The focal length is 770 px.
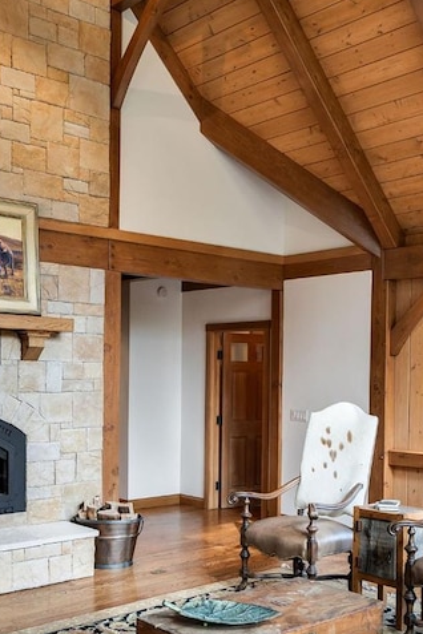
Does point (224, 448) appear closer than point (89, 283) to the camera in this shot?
No

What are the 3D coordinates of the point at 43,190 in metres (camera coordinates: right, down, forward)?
(-1.25, -0.93, 5.72)

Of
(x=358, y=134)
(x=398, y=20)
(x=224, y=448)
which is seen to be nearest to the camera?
(x=398, y=20)

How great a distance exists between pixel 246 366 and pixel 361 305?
1970 mm

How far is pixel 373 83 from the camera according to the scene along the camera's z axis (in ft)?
18.7

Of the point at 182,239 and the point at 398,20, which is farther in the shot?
the point at 182,239

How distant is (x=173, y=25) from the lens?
6517mm

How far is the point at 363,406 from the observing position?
270 inches

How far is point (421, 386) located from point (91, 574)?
315cm

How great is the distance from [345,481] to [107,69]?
12.1 ft

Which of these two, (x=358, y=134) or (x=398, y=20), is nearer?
(x=398, y=20)

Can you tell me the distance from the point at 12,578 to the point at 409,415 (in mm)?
3552

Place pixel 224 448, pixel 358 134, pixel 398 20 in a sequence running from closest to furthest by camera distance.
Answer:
pixel 398 20, pixel 358 134, pixel 224 448

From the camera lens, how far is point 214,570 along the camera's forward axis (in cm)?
556

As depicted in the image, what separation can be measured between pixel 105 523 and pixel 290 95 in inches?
143

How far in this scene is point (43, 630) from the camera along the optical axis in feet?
13.5

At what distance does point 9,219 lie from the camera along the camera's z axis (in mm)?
5426

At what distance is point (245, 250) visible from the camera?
724cm

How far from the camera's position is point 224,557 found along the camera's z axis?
5.97m

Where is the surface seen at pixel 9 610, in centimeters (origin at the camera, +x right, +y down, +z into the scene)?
(-122, 178, 452)

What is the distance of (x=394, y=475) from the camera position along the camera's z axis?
6.69 m

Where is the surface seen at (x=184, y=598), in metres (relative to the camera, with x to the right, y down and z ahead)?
(-0.17, 1.80, 4.79)

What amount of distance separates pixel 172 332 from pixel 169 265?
7.14 feet
